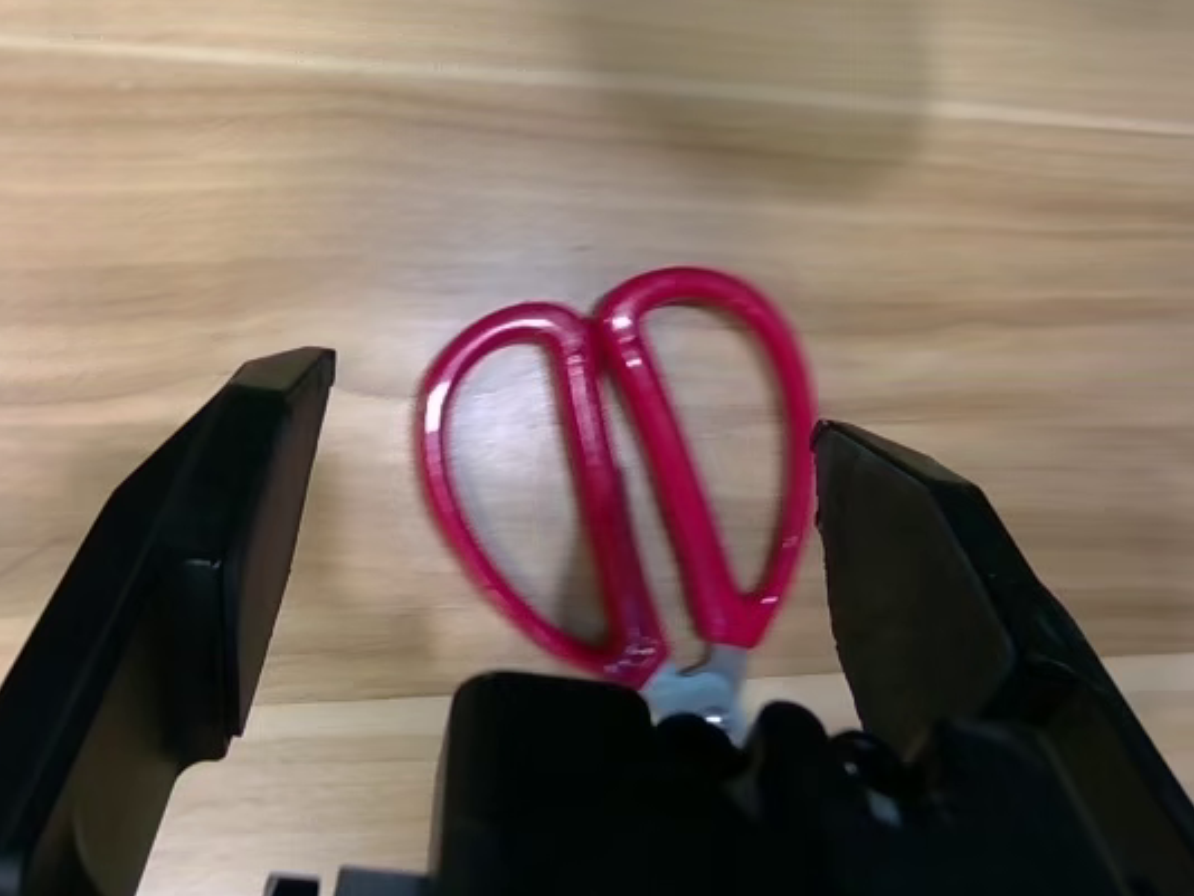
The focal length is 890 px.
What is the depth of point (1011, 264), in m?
0.209
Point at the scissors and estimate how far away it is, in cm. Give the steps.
Pixel: (600, 345)
Opposite edges: (561, 658), (662, 269)
Apparent size = sqrt((662 - 561)**2 + (658 - 269)**2) = 402 px
Actual size ~ 8.4 cm
Depth = focal length * actual size / apparent size = 890 * 8.4 / 402 = 18.6 cm
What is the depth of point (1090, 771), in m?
0.071
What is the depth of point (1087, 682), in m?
0.074
